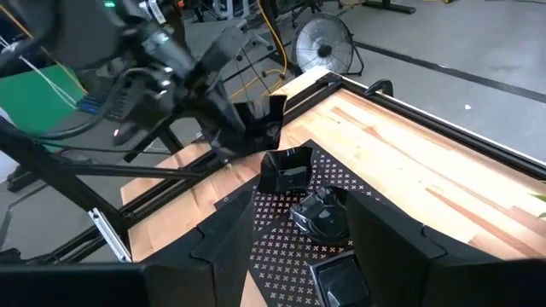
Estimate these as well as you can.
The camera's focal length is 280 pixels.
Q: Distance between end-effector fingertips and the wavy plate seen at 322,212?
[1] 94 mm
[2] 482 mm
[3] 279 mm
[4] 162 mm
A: 3
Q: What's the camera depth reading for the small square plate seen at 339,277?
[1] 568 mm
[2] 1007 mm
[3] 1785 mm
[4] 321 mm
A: 4
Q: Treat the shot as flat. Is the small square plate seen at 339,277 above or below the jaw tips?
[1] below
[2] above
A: 1
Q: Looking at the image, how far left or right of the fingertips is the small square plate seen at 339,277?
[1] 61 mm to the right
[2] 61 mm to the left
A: 1
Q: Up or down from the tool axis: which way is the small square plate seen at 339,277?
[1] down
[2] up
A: 1
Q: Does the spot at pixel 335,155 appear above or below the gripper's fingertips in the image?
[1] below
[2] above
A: 2
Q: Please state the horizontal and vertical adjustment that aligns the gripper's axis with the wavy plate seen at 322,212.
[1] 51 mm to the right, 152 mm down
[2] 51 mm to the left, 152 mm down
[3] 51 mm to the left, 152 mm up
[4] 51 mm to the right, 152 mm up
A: 1
